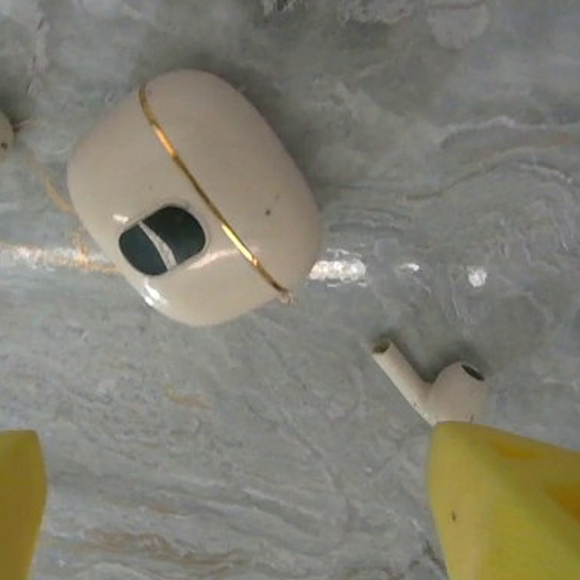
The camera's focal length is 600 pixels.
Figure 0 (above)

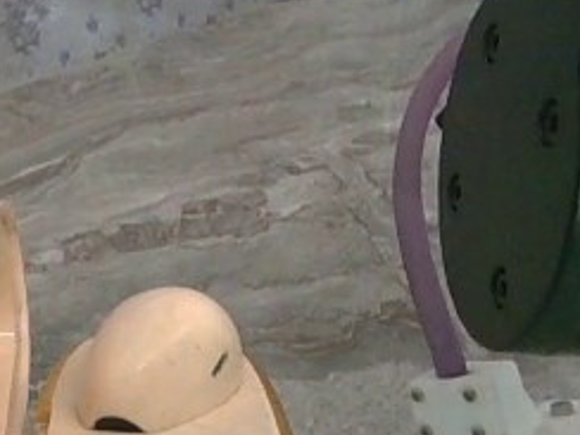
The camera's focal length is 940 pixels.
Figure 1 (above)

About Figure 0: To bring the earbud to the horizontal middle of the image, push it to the left.
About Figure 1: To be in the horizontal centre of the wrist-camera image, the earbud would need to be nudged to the right.
